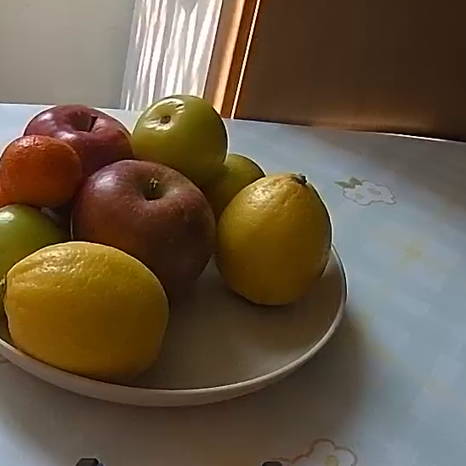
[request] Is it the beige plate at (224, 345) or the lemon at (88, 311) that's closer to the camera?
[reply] The lemon.
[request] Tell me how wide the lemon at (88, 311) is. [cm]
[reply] 6.1cm.
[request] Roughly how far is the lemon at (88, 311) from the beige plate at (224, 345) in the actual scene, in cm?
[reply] 8.7cm.
